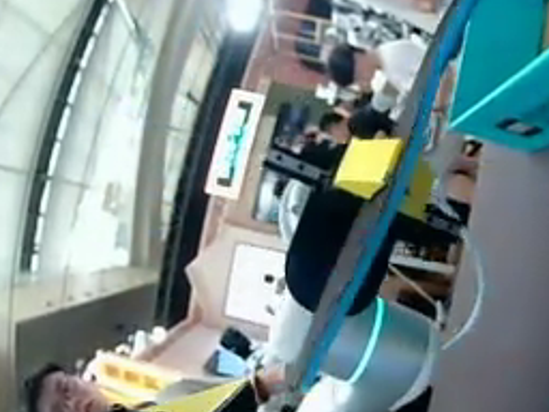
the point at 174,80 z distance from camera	6.62 meters.
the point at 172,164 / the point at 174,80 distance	1.38 meters.
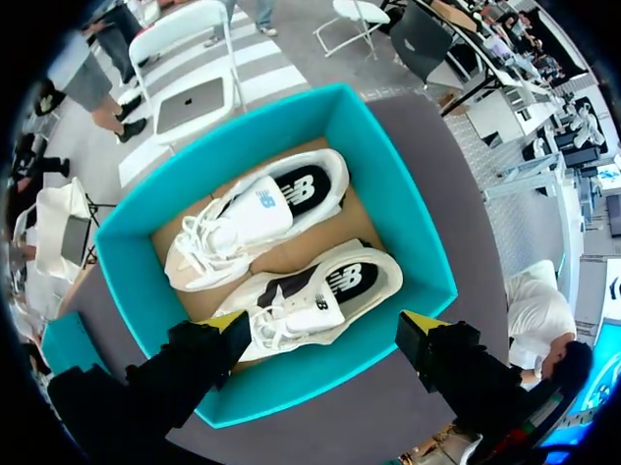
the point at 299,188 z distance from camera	0.27 meters.
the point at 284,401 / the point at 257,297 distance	0.14 meters.
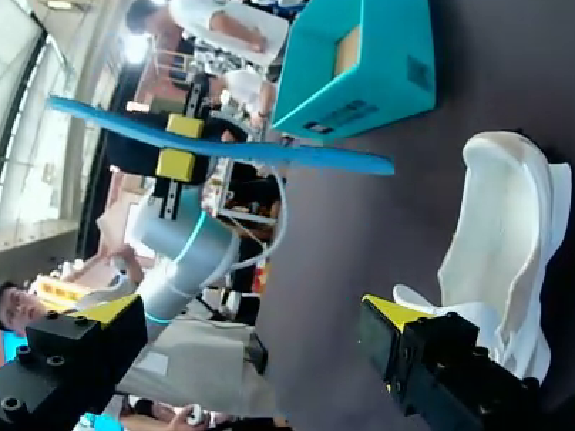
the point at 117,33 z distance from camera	4.66 meters.
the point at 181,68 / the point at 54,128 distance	3.21 meters.
